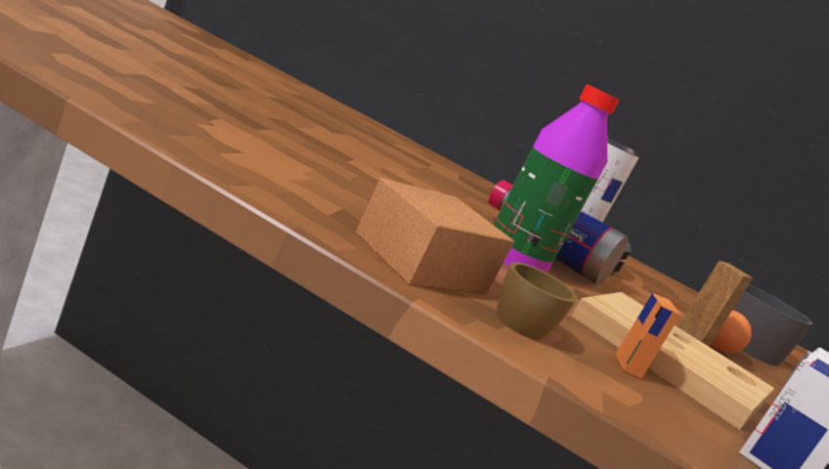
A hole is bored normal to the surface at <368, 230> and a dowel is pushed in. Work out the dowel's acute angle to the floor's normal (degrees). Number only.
90
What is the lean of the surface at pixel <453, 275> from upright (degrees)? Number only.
0
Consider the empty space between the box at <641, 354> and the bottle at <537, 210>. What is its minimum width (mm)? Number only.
121
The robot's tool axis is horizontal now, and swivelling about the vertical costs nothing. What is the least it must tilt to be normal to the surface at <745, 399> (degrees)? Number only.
89
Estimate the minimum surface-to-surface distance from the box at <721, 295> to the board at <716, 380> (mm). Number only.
9
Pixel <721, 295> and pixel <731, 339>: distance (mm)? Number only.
69
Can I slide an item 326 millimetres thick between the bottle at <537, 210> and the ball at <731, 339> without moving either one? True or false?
False
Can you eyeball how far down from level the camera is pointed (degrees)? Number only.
16
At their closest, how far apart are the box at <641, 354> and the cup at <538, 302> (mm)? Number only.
55
